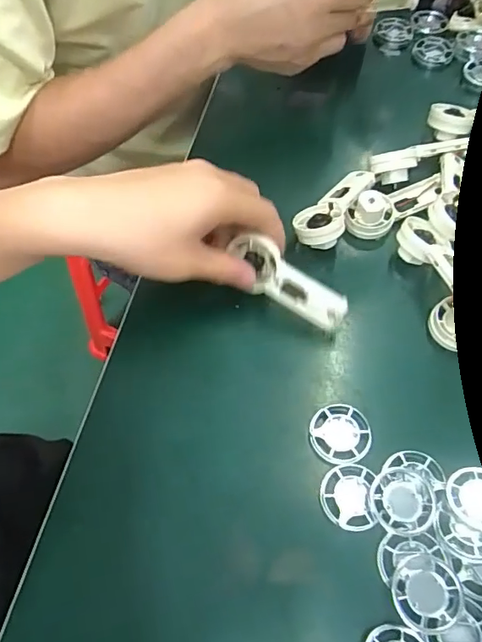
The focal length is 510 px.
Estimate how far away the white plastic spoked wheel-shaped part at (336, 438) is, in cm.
33.4
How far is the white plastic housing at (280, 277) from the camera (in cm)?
35.9
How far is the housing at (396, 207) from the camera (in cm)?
41.7
